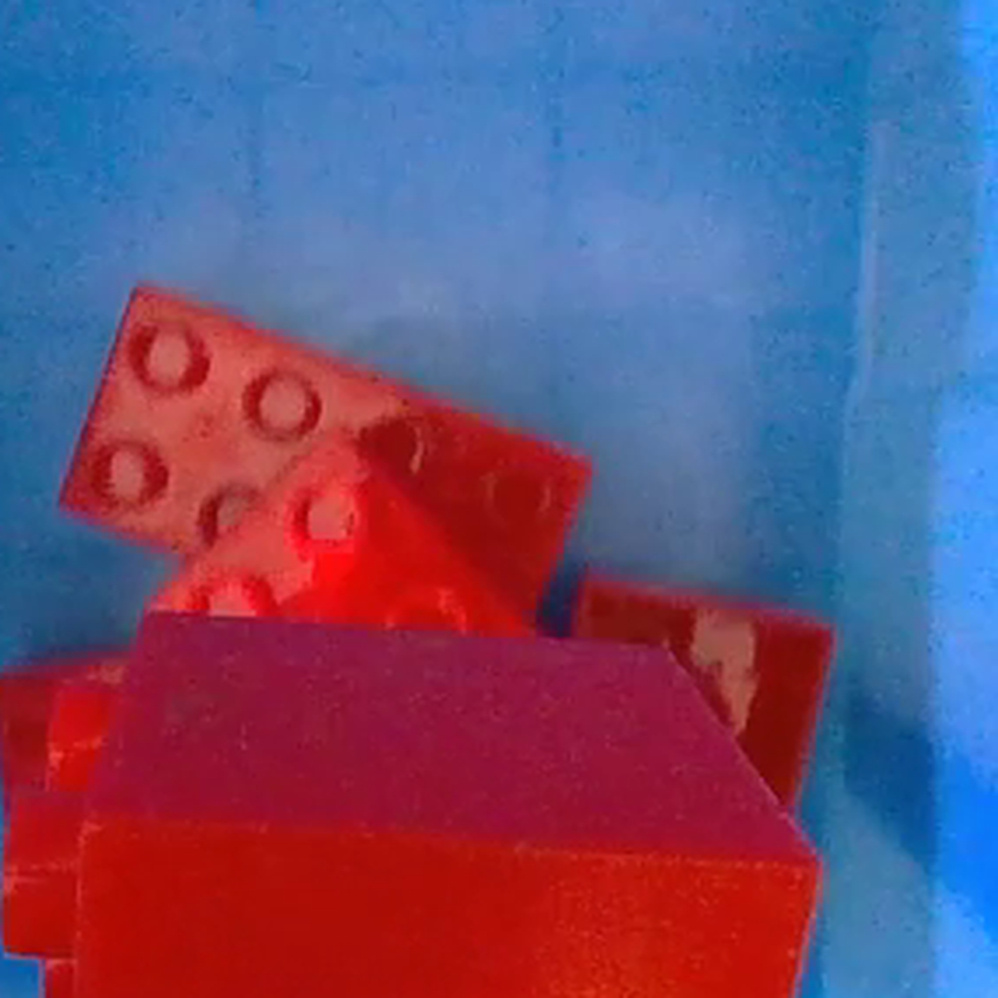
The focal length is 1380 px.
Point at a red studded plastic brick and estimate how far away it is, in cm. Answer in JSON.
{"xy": [449, 908], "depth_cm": 7.0}
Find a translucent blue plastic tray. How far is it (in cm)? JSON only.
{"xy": [947, 169], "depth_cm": 15.9}
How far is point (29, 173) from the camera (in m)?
0.192
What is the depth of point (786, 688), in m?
0.175
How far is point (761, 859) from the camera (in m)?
0.071
